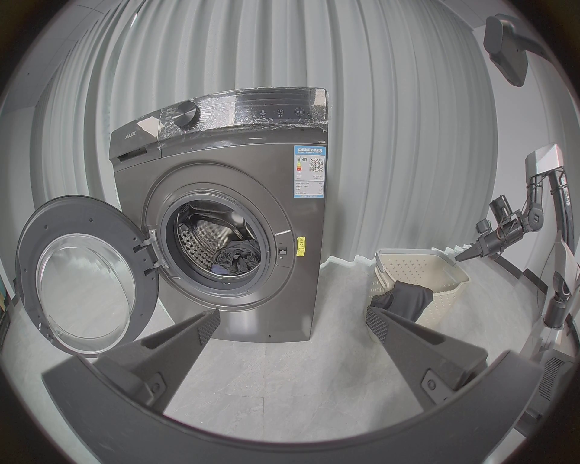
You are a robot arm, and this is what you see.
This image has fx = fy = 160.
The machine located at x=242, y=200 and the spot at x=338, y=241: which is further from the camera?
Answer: Farther: the spot at x=338, y=241
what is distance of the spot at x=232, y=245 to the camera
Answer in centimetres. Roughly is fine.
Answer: 60 centimetres or so.
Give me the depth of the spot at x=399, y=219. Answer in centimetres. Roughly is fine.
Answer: Estimated at 101 centimetres.
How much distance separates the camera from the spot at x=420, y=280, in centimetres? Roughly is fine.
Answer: Around 65 centimetres.
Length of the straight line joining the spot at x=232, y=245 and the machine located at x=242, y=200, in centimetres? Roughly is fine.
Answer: Approximately 30 centimetres.
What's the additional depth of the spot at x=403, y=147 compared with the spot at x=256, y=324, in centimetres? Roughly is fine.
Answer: My estimate is 31 centimetres.
